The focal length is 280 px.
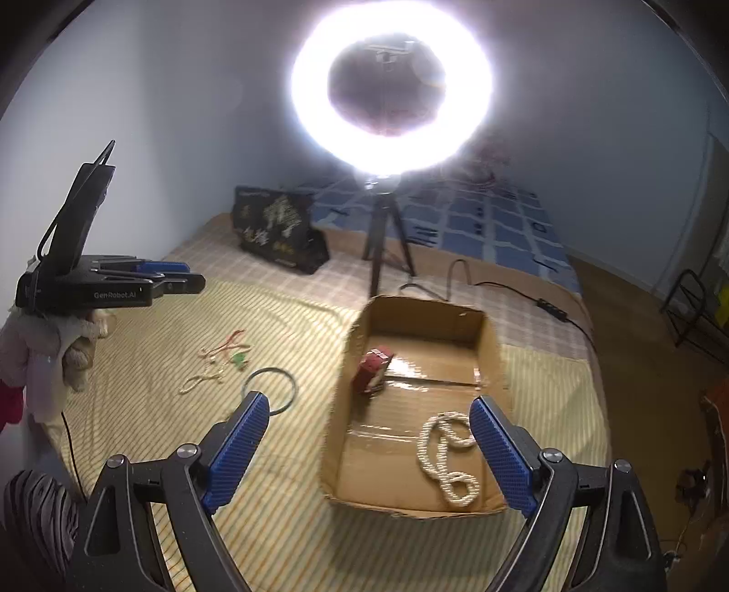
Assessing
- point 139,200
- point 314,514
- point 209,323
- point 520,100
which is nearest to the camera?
point 314,514

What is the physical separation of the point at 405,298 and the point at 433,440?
0.608 feet

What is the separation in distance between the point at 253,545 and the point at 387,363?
0.839ft

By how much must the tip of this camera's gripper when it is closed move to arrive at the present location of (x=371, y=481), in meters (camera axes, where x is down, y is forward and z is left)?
(0.132, 0.122, -0.003)

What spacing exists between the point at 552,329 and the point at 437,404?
0.940 feet

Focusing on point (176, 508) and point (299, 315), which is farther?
point (299, 315)

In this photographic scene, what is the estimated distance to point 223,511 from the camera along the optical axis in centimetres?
21.5

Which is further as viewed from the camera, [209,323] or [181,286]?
[209,323]

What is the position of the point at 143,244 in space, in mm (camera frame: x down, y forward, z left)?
(-177, 511, 550)

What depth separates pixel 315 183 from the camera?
3.425 feet

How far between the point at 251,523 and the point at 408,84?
1.820 ft

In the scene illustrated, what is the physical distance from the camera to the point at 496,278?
54.0cm

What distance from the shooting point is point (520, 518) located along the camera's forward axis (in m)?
0.21

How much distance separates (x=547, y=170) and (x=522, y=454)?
171.5 centimetres

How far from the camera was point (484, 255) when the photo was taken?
0.64m

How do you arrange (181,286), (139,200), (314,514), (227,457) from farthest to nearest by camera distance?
(139,200) → (314,514) → (181,286) → (227,457)

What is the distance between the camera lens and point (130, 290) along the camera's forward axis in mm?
144

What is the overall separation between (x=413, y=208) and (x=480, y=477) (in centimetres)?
79.0

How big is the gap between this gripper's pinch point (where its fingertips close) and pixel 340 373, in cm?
15.7

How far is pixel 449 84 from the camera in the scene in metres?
0.26

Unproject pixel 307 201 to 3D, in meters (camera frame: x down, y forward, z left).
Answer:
(-0.200, 0.454, 0.103)

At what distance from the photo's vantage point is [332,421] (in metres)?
0.25

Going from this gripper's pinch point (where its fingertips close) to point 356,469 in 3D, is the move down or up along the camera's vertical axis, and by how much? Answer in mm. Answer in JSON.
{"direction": "down", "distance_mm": 122}

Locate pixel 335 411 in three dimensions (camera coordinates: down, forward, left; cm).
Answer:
(9.2, 25.9, 3.0)

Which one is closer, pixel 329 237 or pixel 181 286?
pixel 181 286

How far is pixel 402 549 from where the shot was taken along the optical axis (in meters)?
0.20

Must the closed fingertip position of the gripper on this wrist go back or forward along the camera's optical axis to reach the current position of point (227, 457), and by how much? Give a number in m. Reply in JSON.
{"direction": "back", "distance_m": 0.056}
